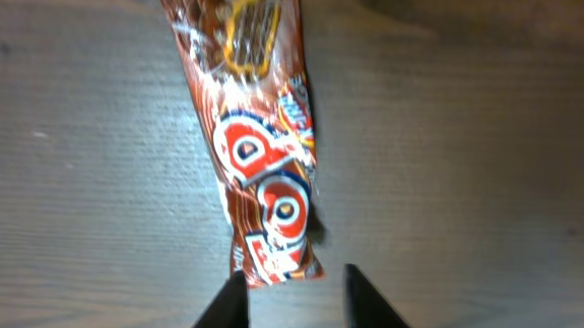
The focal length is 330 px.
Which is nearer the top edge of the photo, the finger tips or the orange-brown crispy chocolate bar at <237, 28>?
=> the orange-brown crispy chocolate bar at <237, 28>
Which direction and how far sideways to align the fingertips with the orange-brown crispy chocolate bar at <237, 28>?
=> 1.8 centimetres to the left
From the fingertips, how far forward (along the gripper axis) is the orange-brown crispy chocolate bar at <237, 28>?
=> 4.3 centimetres
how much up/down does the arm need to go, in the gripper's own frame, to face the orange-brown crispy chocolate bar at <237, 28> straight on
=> 7.0 centimetres up
